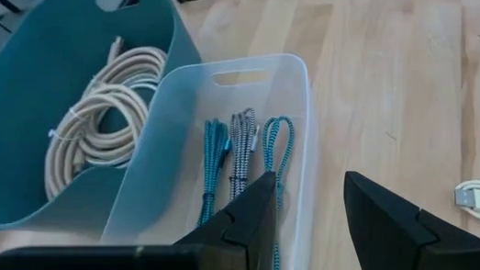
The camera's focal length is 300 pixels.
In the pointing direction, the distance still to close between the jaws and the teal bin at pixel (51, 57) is 27.7 cm.
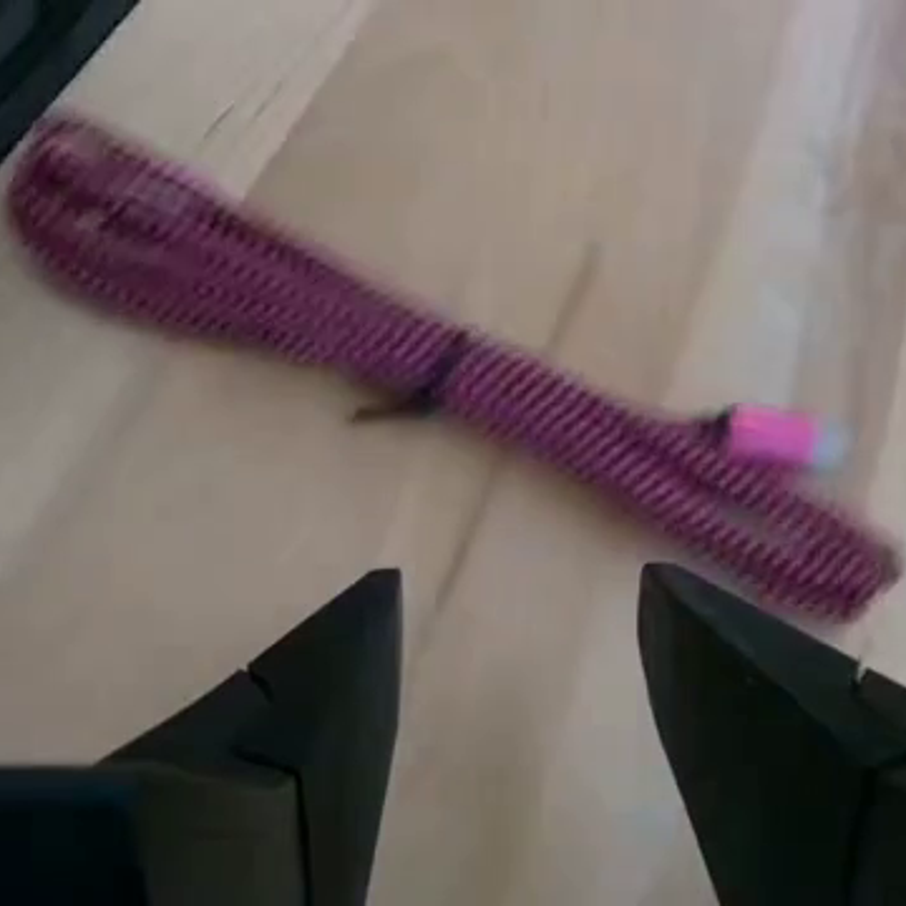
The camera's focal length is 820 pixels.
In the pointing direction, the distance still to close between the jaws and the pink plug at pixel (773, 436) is 5.4 cm.
